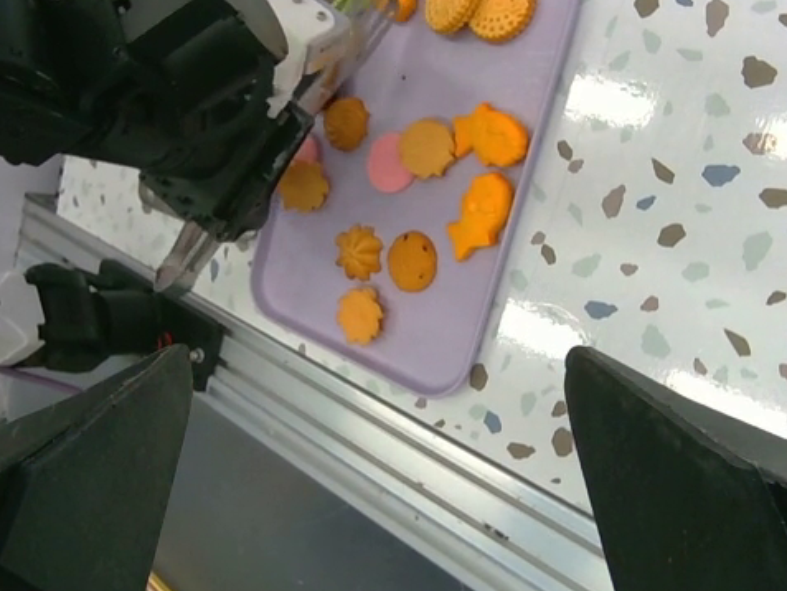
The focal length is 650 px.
Scanning the gripper right-to-left across the camera view, does it line up with the round chip cookie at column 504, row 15 before or after crossing where it is now?
Answer: before
During a right-to-left gripper sweep in the camera's view, is the round chip cookie reached before or after the gripper's present spot?
Answer: before
